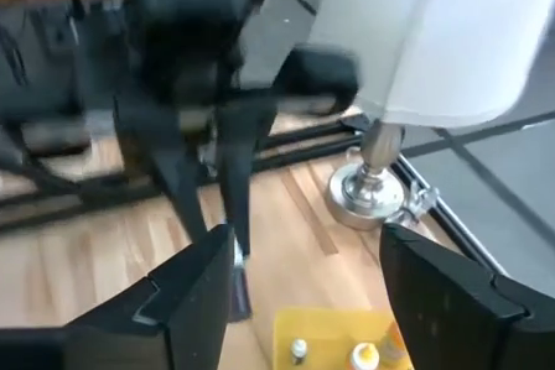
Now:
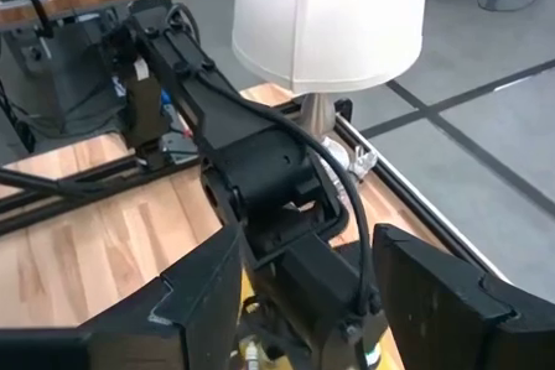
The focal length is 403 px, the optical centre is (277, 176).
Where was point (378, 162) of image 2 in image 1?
[436, 201]
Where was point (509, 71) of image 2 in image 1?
[538, 110]
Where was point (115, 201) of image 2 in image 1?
[142, 211]
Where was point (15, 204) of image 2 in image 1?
[27, 199]
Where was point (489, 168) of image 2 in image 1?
[513, 209]
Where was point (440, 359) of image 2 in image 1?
on the gripper
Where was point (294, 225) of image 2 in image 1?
moved
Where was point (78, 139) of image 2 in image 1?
hidden
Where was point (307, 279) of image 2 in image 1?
moved
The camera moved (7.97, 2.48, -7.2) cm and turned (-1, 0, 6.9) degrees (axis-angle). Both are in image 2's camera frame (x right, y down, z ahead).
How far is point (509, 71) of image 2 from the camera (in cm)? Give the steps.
Same point in image 1: (538, 110)
Lens distortion: small
Without the rotation = (538, 110) rotated by (1, 0, -6.9) degrees = (529, 72)
Disparity in x = 529 - 509 = 20 px
Pixels from centre = 529 - 277 = 252 px
Depth = (focal length · move right - pixels from centre · move ahead) / disparity = (403 · 7.97 - 252 · (-7.2)) / 20 = (3211.91 - (-1814.4)) / 20 = 5026.31 / 20 = 251.3 cm
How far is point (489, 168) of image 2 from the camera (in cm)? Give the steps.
Same point in image 1: (513, 209)
Lens distortion: small
Without the rotation = (513, 209) rotated by (1, 0, -6.9) degrees = (515, 173)
Disparity in x = 515 - 489 = 26 px
Pixels from centre = 515 - 277 = 238 px
Depth = (focal length · move right - pixels from centre · move ahead) / disparity = (403 · 7.97 - 238 · (-7.2)) / 26 = (3211.91 - (-1713.6)) / 26 = 4925.51 / 26 = 189.4 cm
